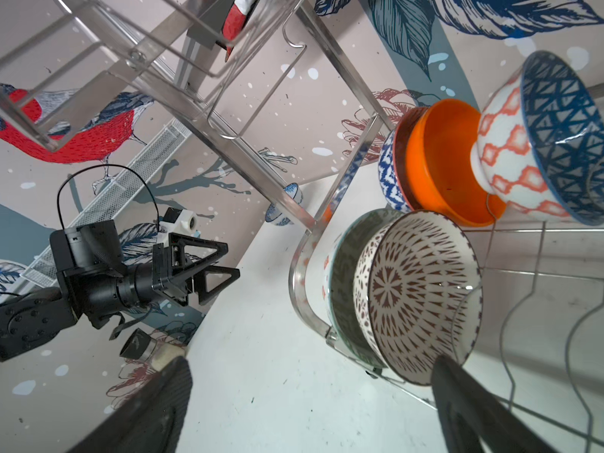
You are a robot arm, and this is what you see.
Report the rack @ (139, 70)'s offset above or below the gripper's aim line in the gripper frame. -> In gripper coordinates, the vertical correction needed to align with the rack @ (139, 70) is 95 millimeters up.
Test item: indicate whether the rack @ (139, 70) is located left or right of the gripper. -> Confirmed: left.
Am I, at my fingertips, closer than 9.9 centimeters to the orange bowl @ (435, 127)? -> No.
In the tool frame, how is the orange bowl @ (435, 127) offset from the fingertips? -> The gripper should go 119 millimeters to the right, 53 millimeters up and 189 millimeters forward.
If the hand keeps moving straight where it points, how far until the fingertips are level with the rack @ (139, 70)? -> That'd be 127 millimeters.
